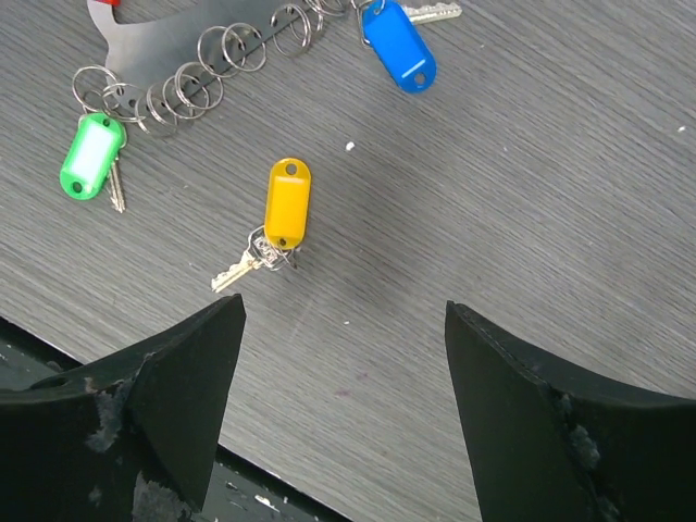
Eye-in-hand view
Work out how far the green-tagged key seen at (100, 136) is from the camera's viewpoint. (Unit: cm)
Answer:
22.3 cm.
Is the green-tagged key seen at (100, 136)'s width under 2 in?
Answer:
Yes.
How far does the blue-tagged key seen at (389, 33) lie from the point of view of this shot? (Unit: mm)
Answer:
211 mm.
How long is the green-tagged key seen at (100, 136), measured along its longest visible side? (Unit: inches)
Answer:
1.9 in.
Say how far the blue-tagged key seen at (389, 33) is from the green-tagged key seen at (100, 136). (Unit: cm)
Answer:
16.0 cm.
